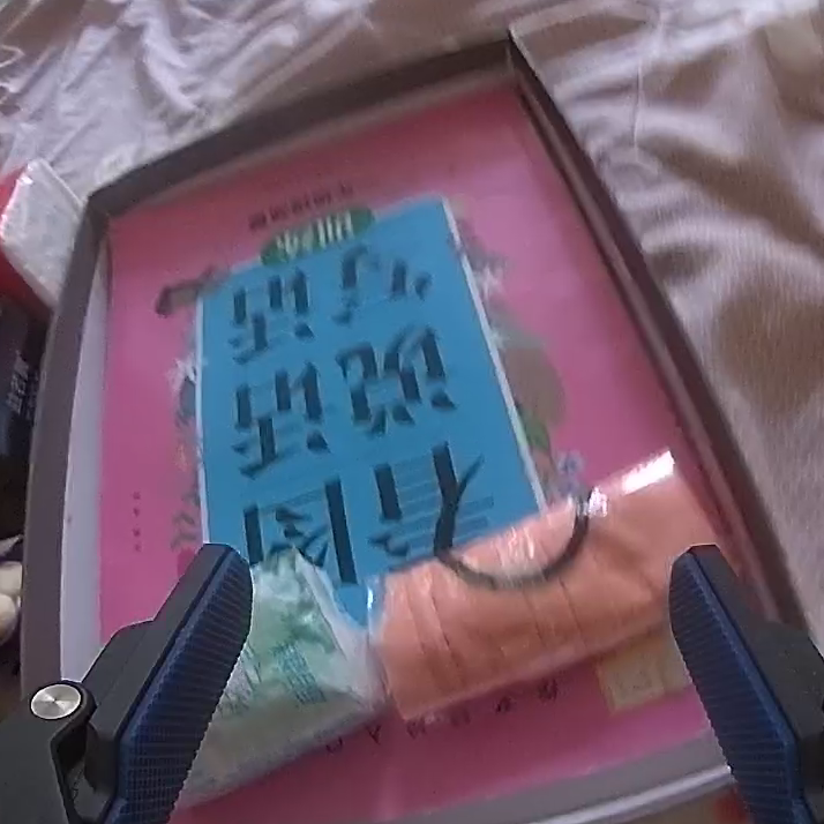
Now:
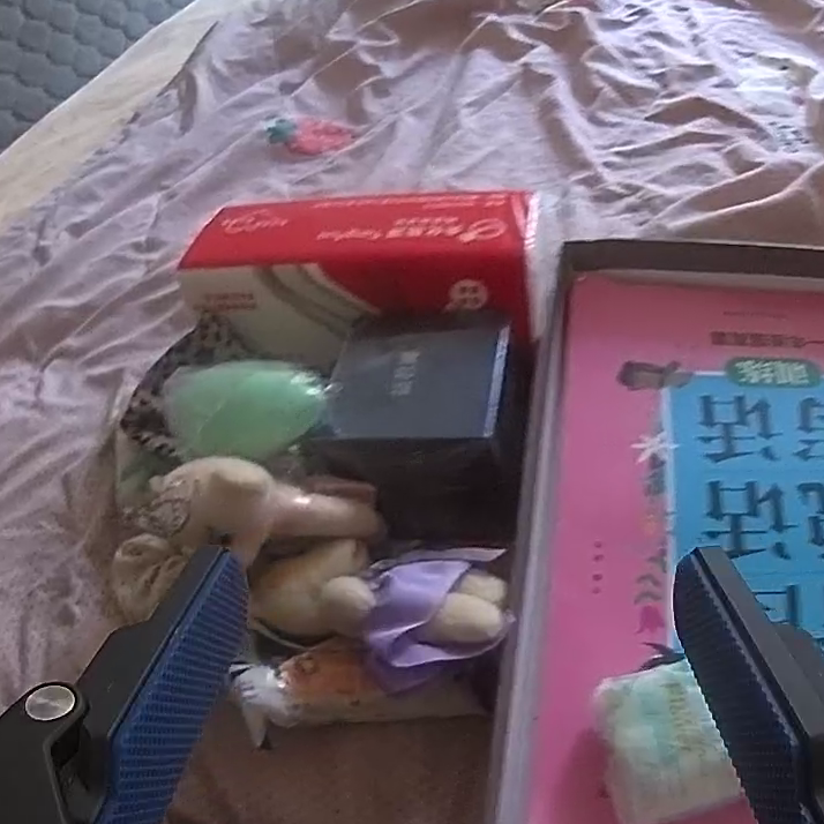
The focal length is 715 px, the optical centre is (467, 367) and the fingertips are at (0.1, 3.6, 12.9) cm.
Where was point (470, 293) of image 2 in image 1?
out of view
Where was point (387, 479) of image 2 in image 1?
out of view
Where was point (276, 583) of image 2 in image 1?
out of view
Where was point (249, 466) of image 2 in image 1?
out of view
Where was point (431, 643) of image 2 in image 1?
out of view
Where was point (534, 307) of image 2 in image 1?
[36, 279]
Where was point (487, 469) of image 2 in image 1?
out of view
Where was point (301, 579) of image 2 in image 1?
out of view
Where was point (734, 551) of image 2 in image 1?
[262, 460]
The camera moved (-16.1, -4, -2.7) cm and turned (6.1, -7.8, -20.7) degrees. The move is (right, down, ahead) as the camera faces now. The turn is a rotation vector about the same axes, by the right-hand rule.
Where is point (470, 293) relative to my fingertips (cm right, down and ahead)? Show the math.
In image 1: out of view, so can't triangulate
Depth ≈ 31.8 cm
Right of the camera = (x - centre x) · depth / focal length = (470 - 467) · 31.8 / 715 = 0.1 cm
Down from the camera = (y - centre y) · depth / focal length = (293 - 367) · 31.8 / 715 = -3.3 cm
Offset = (right, down, depth) - fingertips = (0.1, -3.3, 31.8) - (0.1, 3.6, 12.9) = (0.0, -6.9, 18.9) cm
Between the fingers? no
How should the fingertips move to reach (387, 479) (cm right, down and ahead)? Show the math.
In image 1: out of view, so can't triangulate
Depth ≈ 29.0 cm
Right of the camera = (x - centre x) · depth / focal length = (387 - 467) · 29.0 / 715 = -3.2 cm
Down from the camera = (y - centre y) · depth / focal length = (479 - 367) · 29.0 / 715 = 4.5 cm
Offset = (right, down, depth) - fingertips = (-3.2, 4.5, 29.0) - (0.1, 3.6, 12.9) = (-3.3, 0.9, 16.1) cm
Between the fingers? no
